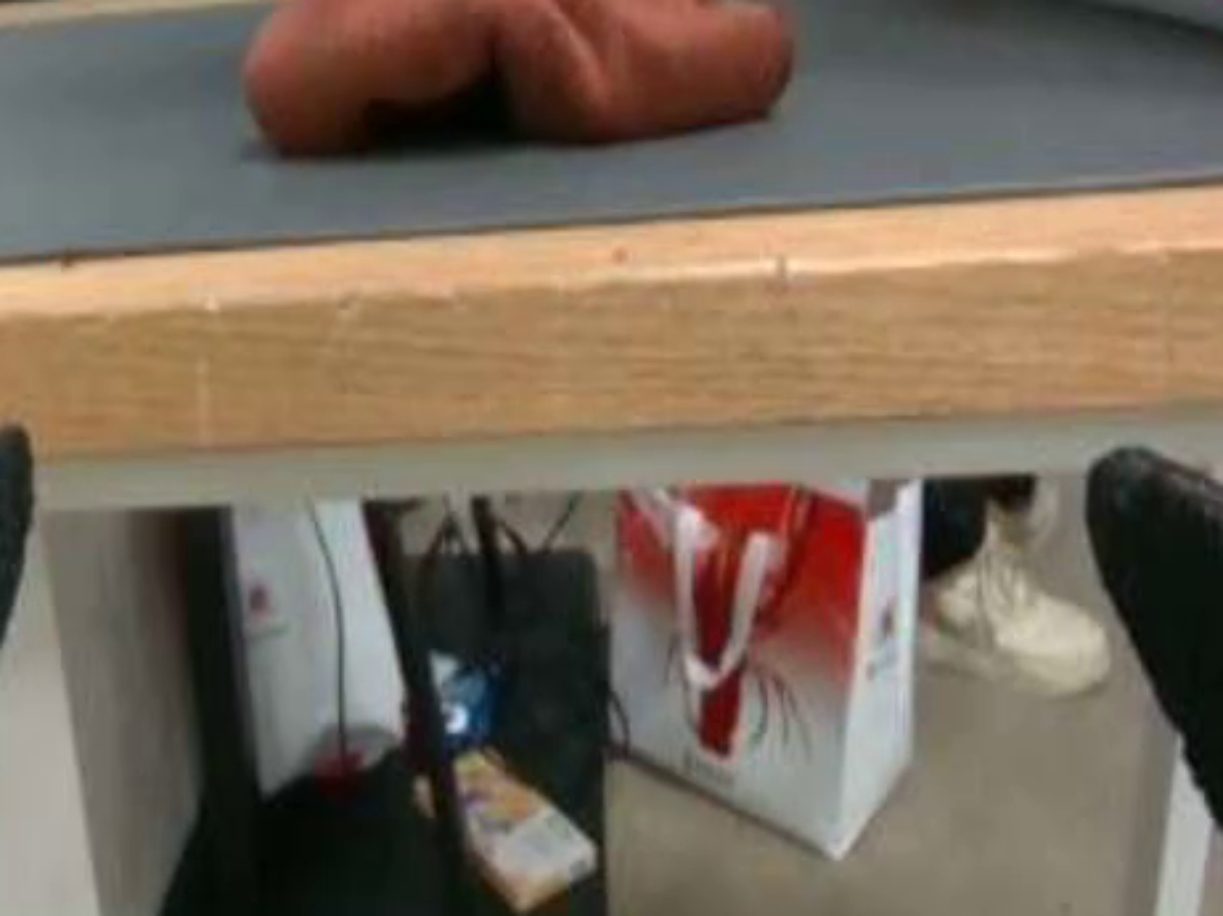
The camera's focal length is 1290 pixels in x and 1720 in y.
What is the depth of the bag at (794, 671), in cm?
141.5
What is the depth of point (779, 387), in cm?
22.8
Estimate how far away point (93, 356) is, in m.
0.24
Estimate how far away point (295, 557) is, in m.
1.36
